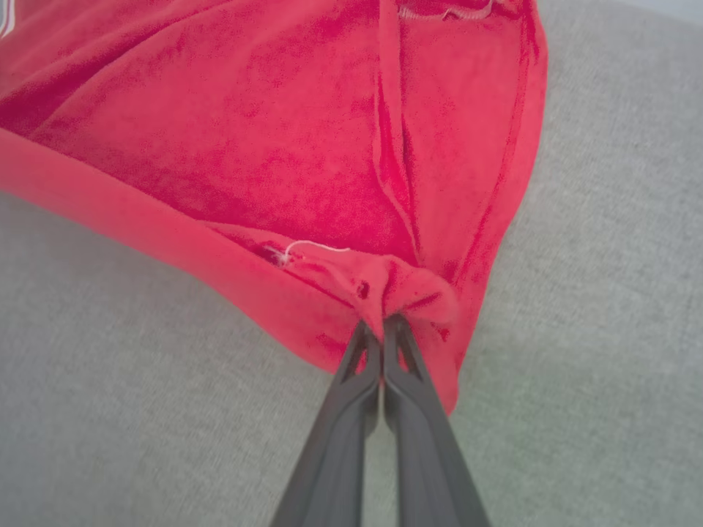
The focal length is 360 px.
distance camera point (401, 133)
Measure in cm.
Roughly 18.4 cm
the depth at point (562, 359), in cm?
Roughly 15.7 cm
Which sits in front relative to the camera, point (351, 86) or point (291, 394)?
Point (291, 394)
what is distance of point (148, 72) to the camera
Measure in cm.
Roughly 22.9 cm
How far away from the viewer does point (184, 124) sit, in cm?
Roughly 21.6 cm
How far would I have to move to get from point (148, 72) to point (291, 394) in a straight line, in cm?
Roughly 21.5 cm
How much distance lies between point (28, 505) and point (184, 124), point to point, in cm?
Roughly 22.7 cm
